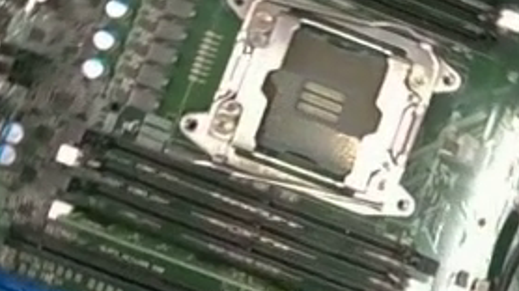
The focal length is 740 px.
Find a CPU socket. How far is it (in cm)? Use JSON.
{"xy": [323, 96], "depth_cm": 30.9}
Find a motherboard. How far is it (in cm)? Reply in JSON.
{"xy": [245, 110], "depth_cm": 30.1}
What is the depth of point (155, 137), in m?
0.307
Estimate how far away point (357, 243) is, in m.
0.306
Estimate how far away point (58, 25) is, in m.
0.307
